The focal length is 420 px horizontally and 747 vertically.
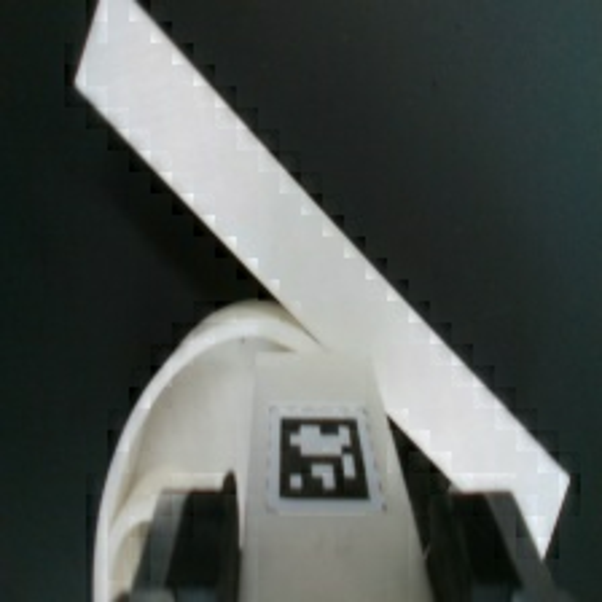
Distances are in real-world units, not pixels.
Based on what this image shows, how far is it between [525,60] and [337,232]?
89mm

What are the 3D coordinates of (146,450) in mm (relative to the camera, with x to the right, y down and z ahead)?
(-58, 32, 157)

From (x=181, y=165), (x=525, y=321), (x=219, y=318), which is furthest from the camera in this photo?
(x=525, y=321)

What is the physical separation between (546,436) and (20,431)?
0.678ft

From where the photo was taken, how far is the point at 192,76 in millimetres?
125

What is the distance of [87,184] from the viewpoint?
0.509 ft

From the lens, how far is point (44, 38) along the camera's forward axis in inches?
5.92

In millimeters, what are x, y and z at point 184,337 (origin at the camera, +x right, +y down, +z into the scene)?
(-46, 9, 161)

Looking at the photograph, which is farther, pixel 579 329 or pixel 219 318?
pixel 579 329

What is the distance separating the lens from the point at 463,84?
0.161 m

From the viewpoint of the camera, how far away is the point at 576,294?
0.171m

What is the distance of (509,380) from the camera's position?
0.562ft

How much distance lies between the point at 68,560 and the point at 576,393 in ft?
0.674

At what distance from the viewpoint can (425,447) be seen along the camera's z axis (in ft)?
0.459

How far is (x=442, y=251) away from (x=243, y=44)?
8.7cm

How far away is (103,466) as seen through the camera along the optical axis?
0.163 metres

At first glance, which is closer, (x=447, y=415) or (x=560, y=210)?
(x=447, y=415)
